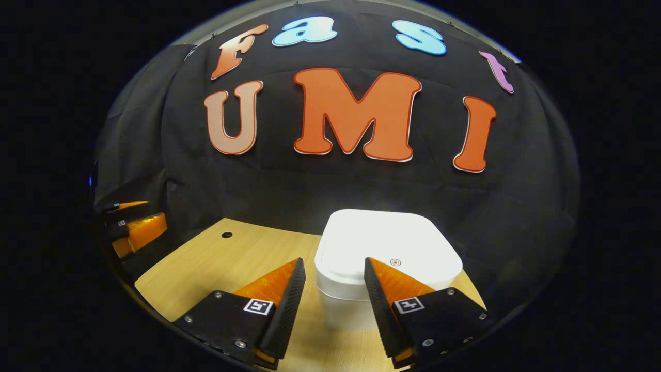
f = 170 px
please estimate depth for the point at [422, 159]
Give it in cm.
about 42.0 centimetres

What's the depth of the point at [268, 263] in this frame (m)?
about 0.478 metres

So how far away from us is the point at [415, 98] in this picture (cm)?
about 33.6 centimetres

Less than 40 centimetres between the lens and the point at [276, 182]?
no

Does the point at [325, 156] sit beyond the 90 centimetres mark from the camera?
no

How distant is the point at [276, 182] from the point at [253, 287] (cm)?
about 48.3 centimetres

